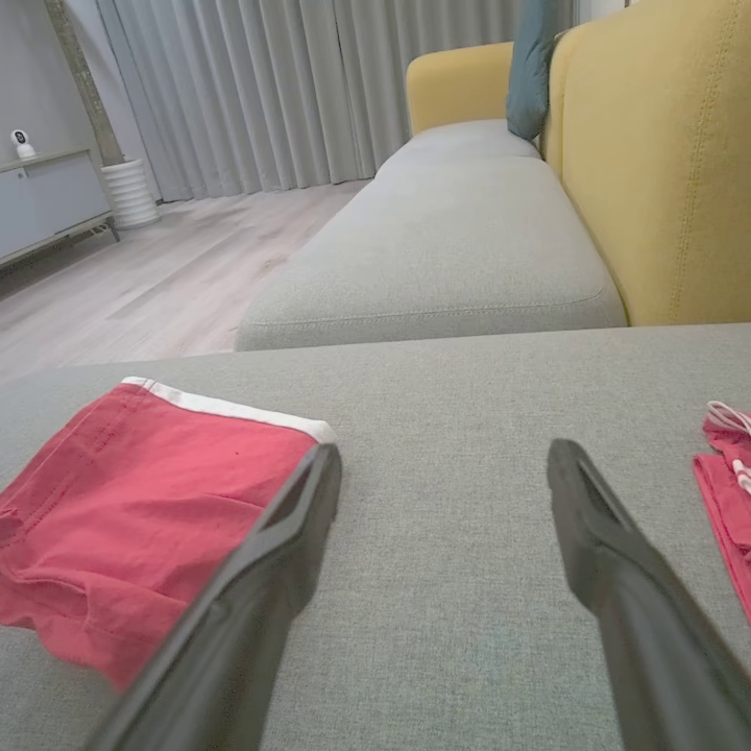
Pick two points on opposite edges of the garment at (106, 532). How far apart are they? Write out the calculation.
Actual span ≈ 15.6 cm
Edges: (27, 627), (218, 400)
Span in pixels = sqrt((218 - 27)^2 + (627 - 400)^2) = 297 px
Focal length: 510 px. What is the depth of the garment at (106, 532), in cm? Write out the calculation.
Distance = focal length * actual span / span in pixels = 510 * 15.6 / 297 = 26.8 cm
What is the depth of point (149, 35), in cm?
326.9
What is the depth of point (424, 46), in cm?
319.3
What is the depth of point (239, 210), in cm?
324.1
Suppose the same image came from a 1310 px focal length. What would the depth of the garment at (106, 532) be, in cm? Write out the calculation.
Distance = focal length * actual span / span in pixels = 1310 * 15.6 / 297 = 68.8 cm
